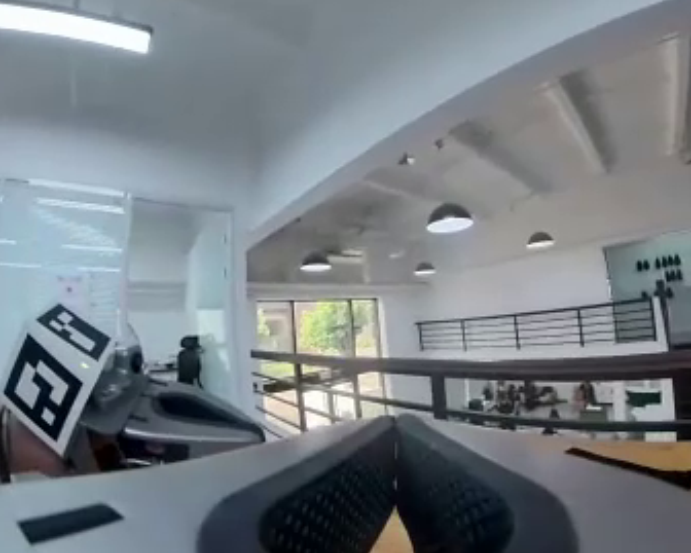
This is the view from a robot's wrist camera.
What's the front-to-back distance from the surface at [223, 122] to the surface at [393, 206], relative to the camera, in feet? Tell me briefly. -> 9.7 feet.
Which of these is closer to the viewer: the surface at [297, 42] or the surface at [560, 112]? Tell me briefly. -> The surface at [297, 42] is closer.
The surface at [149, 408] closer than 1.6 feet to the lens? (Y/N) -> Y
